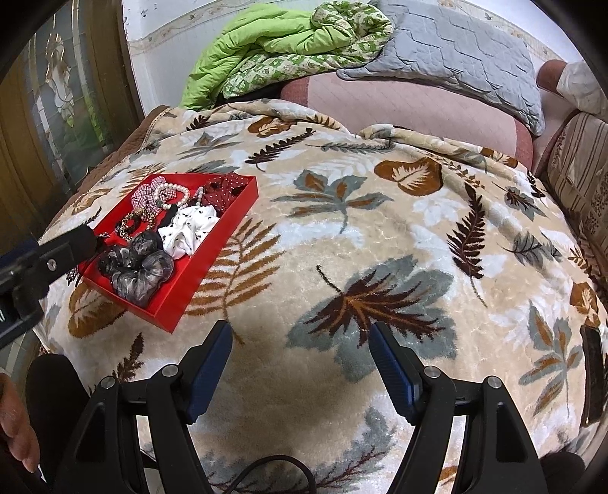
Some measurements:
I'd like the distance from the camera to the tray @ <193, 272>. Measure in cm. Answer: 22.2 centimeters or so.
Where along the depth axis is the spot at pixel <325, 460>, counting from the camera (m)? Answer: Roughly 0.125 meters from the viewpoint.
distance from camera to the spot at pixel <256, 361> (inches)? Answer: I'd estimate 7.1 inches.
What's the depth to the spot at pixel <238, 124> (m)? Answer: Depth: 0.545 meters.
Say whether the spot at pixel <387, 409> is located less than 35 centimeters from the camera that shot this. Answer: Yep.
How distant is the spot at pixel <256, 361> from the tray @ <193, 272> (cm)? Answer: The distance is about 11.1 centimeters.
